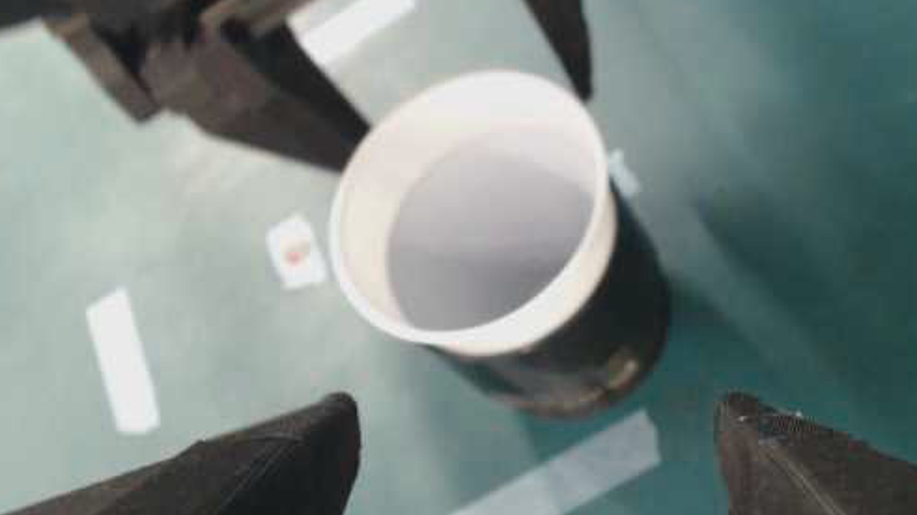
how wide would u say the cup is
Use a full sentence.
Side to side, the width of the cup is about 2.7 inches.
The cup — how long is it? Use a full sentence.
Physically, the cup is about 4.0 inches in length.
